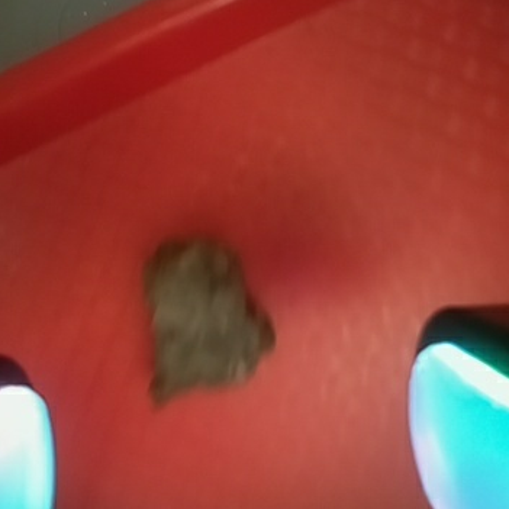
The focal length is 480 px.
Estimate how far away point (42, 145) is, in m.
0.13
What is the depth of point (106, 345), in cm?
13.1
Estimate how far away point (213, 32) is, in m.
0.13
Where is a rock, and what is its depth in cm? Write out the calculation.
Location: (206, 318)
Endpoints: (203, 236), (215, 388)
Size in pixels = √((215 - 203)² + (388 - 236)²) = 152 px
Physical size ≈ 4.1 cm
Depth = focal length × physical size / size in pixels = 480 × 4.1 / 152 = 12.9 cm
